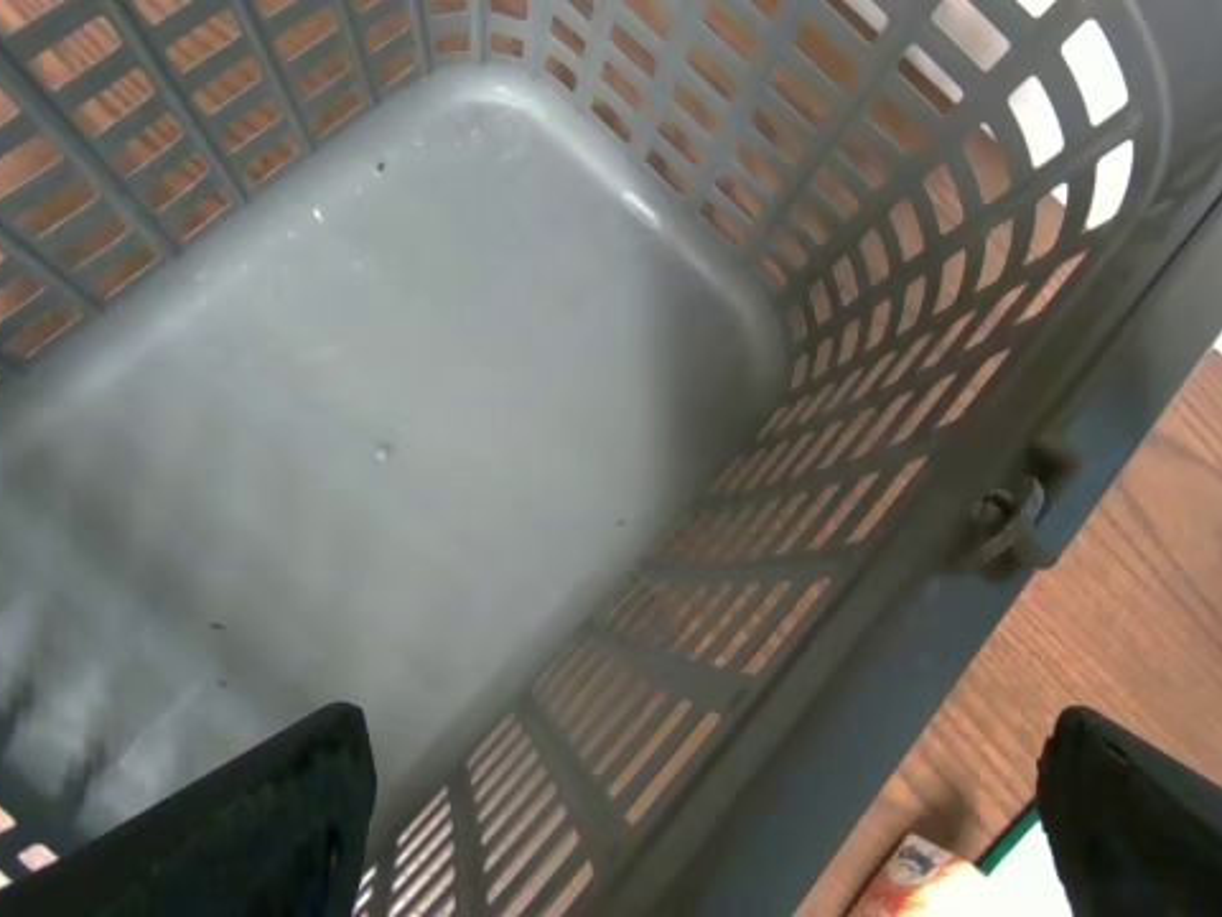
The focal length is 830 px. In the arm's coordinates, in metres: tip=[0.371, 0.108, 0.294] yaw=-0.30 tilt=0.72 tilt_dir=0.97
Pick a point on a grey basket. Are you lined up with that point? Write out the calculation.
Grey basket: at (505, 434)
Where the gripper would land, going straight down: (536, 678)
Error right in the image ≈ -0.018 m
Error up in the image ≈ 0.105 m
Image right, in the arm's axes = (cos(yaw), sin(yaw)) = (cos(-0.30), sin(-0.30)) = (0.955, -0.296)
Image up, in the arm's axes = (-sin(yaw), cos(yaw)) = (0.296, 0.955)
Move = error right * image right + error up * image up = -0.018 * (0.955, -0.296) + 0.105 * (0.296, 0.955) = (0.014, 0.106) m
Target = tip + move = (0.371, 0.108) + (0.014, 0.106) = (0.385, 0.214) m
Length of the move = sqrt(0.014^2 + 0.106^2) = 0.107 m
Lined up (within 0.02 m)? 0.107 >= 0.02, so no
